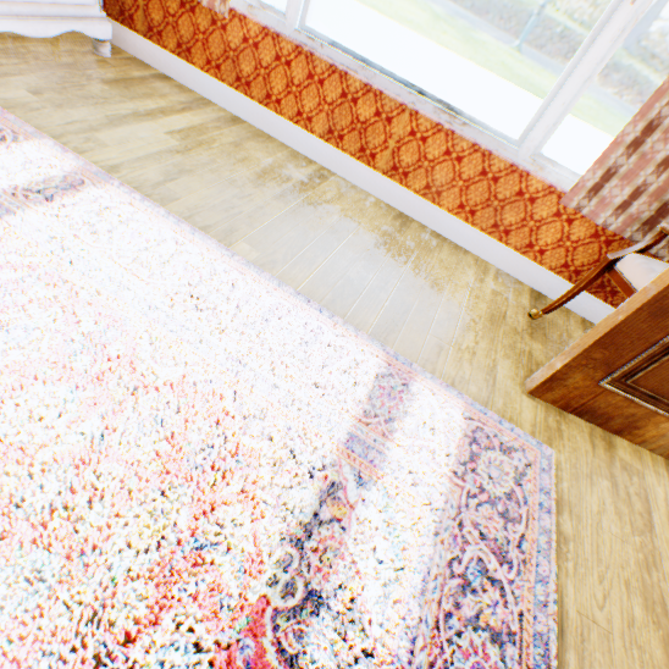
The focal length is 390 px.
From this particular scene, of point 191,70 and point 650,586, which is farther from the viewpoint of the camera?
point 191,70

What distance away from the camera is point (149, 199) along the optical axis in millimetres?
1935

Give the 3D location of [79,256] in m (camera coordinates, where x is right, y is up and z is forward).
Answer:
(-1.04, 0.32, 1.55)

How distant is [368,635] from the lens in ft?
3.56

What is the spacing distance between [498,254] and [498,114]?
32.1m

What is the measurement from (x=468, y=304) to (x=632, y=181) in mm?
1095

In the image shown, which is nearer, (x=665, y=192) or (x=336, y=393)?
(x=336, y=393)

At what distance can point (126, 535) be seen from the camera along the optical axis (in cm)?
103

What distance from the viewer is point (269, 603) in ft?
3.42

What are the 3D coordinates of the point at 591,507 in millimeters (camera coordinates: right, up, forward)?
(1090, -734, 1716)

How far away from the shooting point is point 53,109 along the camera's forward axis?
7.19 feet

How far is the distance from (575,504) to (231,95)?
336cm

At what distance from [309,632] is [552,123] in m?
2.77

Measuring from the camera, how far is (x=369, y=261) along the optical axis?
2334 mm

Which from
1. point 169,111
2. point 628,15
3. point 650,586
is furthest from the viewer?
point 169,111

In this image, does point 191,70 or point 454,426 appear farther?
point 191,70

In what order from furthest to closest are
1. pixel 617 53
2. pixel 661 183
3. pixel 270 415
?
pixel 617 53 → pixel 661 183 → pixel 270 415

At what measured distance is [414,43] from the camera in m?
37.7

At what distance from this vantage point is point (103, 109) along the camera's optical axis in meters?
2.38

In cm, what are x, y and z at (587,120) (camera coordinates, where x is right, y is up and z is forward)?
(3717, 3162, 5819)

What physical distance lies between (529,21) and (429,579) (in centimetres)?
7462

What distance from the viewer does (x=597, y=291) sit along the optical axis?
272cm

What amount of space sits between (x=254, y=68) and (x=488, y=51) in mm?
72700
